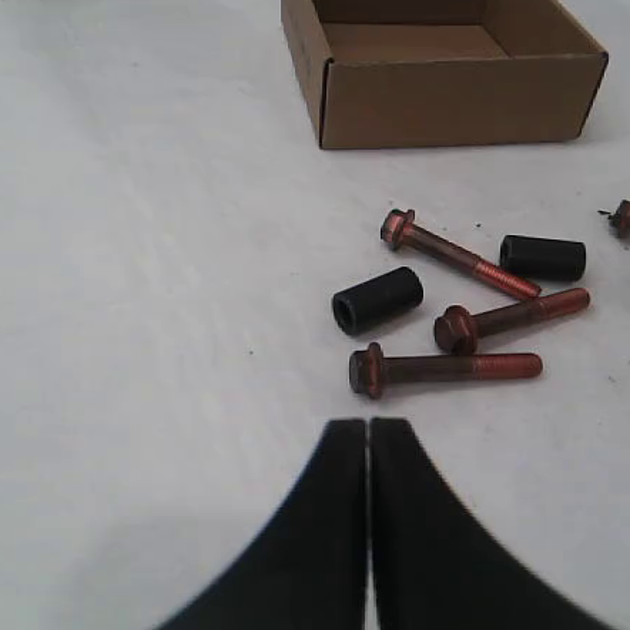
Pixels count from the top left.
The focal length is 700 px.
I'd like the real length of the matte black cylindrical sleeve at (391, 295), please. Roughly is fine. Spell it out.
four centimetres

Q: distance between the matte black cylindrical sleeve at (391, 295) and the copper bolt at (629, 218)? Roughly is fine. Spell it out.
thirteen centimetres

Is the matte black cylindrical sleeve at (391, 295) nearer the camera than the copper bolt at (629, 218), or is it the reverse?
the matte black cylindrical sleeve

